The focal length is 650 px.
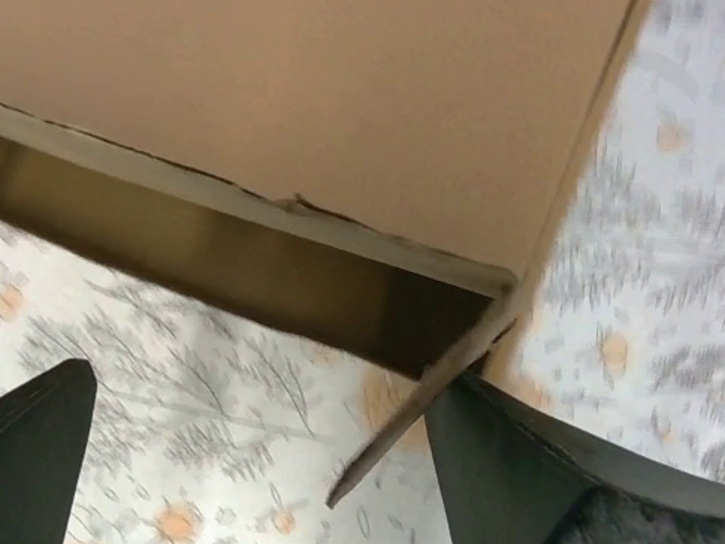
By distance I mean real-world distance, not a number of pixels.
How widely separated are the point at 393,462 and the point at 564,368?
0.084 m

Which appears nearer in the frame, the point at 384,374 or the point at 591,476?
the point at 591,476

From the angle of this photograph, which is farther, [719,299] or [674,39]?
[674,39]

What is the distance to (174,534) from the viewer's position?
277 mm

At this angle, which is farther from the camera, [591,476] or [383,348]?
[383,348]

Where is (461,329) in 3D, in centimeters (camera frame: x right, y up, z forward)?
(4.2, -2.5, 29.3)

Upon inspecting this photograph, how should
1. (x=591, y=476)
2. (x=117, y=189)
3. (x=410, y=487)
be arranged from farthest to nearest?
1. (x=117, y=189)
2. (x=410, y=487)
3. (x=591, y=476)

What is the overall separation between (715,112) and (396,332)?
0.171 metres

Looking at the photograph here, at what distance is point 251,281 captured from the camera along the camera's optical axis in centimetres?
29.8

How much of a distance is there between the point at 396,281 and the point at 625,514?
227 millimetres

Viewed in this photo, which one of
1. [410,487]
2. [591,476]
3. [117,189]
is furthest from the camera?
[117,189]

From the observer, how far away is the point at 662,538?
6.5 centimetres

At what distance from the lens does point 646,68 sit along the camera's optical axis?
317mm

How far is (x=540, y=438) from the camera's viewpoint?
0.325 feet

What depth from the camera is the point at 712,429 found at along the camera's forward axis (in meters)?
0.289

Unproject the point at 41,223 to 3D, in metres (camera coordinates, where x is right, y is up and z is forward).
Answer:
(-0.160, 0.025, 0.302)

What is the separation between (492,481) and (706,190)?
24.6cm

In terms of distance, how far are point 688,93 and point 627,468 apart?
27.2cm

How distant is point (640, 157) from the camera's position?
310mm

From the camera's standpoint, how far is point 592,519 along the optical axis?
0.255 feet

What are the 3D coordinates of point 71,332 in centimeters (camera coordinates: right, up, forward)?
(-14.0, -2.9, 29.3)

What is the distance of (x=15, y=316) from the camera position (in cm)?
29.4

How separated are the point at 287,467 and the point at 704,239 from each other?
20.6cm
